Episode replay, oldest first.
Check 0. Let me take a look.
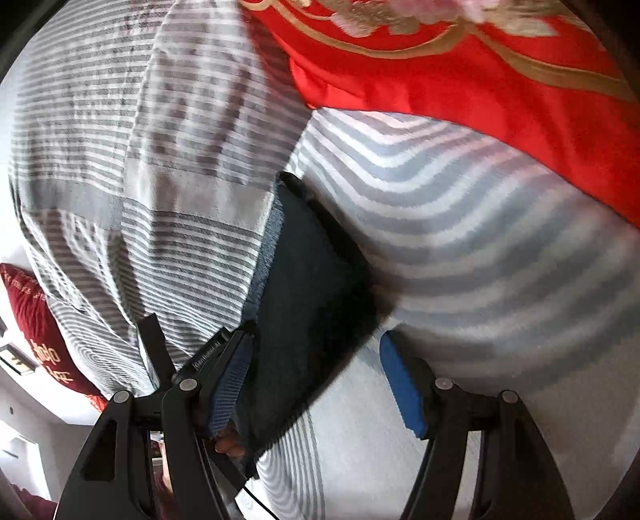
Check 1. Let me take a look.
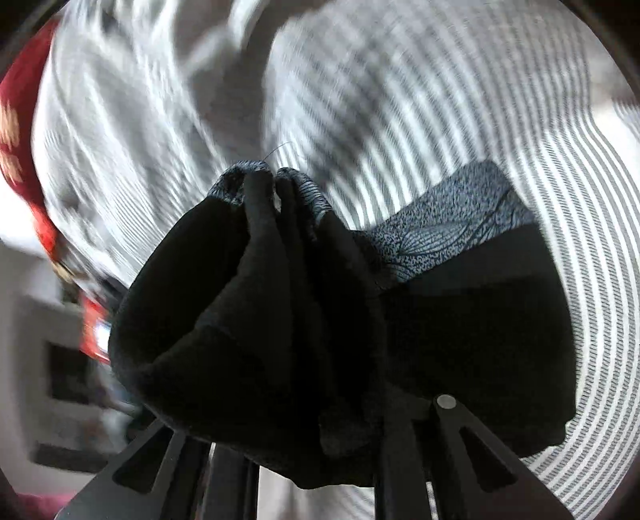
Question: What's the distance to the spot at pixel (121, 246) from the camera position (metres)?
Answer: Approx. 0.425 m.

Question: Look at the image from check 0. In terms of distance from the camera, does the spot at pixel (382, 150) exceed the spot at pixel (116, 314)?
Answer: No.

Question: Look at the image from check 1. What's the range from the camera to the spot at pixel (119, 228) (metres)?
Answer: Approx. 0.375 m.

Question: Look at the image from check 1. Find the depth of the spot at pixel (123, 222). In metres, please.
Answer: Approx. 0.356 m.

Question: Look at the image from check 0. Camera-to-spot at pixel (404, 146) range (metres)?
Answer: Approx. 0.114 m.

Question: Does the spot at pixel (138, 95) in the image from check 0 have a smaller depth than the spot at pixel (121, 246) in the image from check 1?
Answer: Yes.

